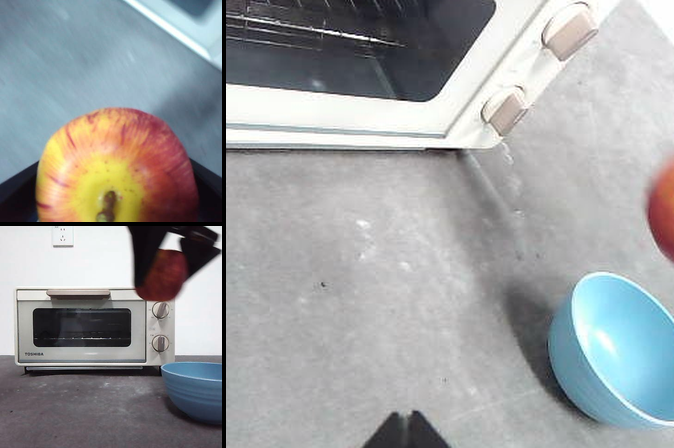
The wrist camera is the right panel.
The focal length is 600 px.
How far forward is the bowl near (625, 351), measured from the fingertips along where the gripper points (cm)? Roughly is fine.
33 cm

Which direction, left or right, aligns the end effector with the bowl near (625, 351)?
right

